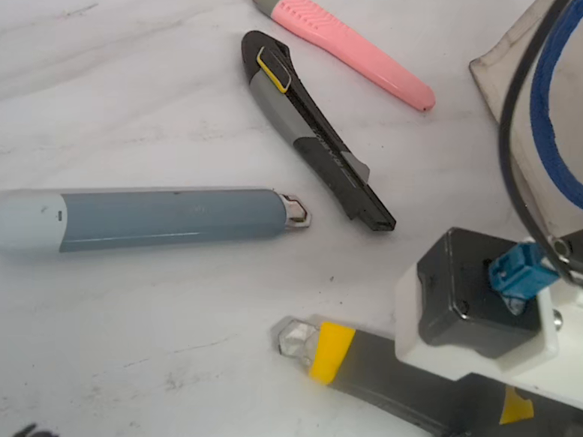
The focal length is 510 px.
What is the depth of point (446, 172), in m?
0.369
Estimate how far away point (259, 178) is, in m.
0.310
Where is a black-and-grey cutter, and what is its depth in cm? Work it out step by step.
Position in the image: (277, 88)
Endpoints: (246, 34), (375, 230)
Apparent span = √((375 - 246)² + (230 - 34)²) = 235 px
Physical span ≈ 14.9 cm
Distance = focal length × physical span / apparent span = 510 × 14.9 / 235 = 32.3 cm
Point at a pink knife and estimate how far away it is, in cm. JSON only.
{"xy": [282, 4], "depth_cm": 38.0}
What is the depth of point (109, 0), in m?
0.341
